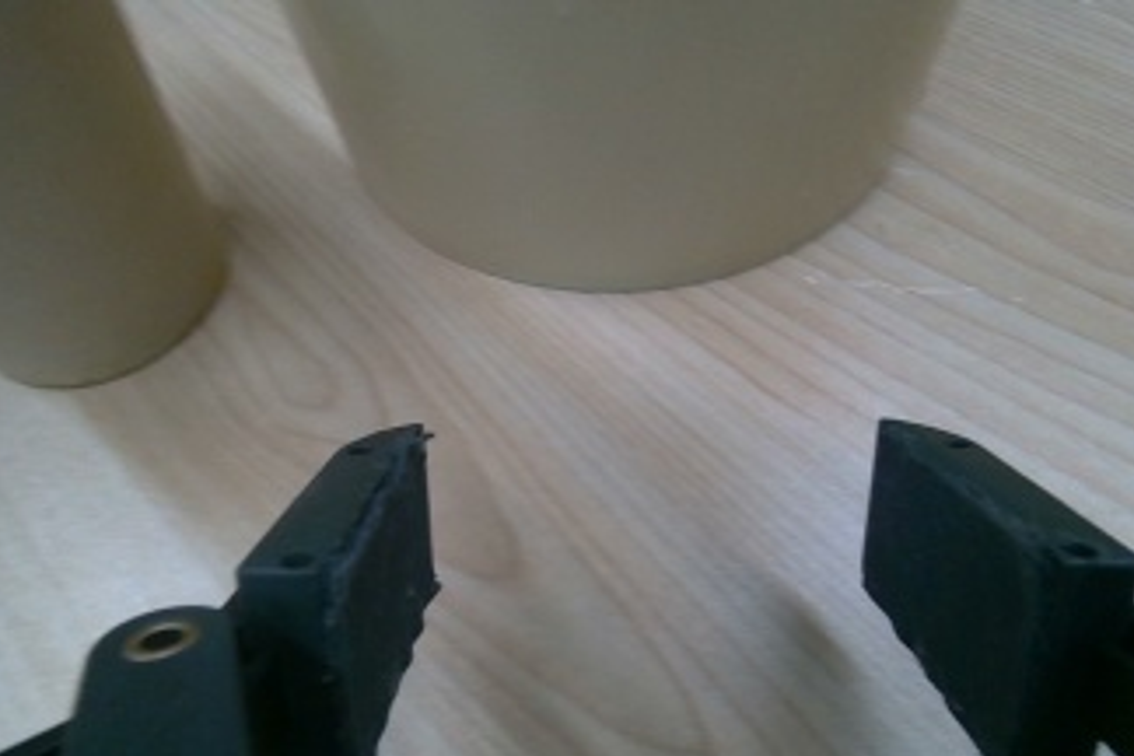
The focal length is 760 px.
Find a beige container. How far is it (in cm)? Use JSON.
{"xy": [610, 145], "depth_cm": 12.0}
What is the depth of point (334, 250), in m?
0.16
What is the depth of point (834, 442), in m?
0.13
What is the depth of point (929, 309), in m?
0.15
